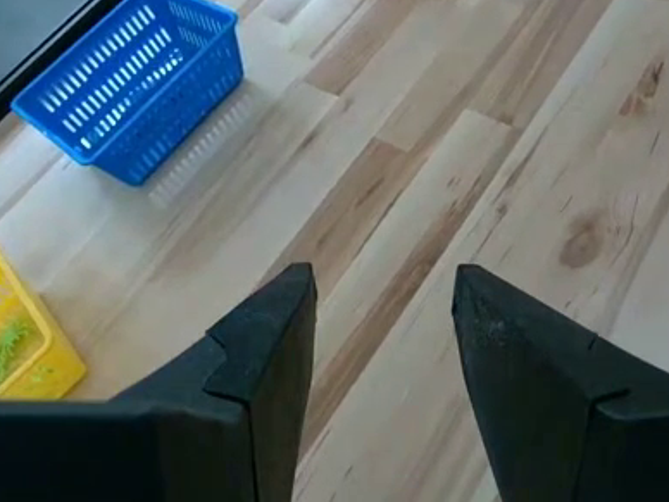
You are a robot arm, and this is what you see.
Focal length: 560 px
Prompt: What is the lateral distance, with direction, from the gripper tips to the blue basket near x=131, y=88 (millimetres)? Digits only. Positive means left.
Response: 188

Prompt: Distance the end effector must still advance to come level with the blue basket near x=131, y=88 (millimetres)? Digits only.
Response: 378

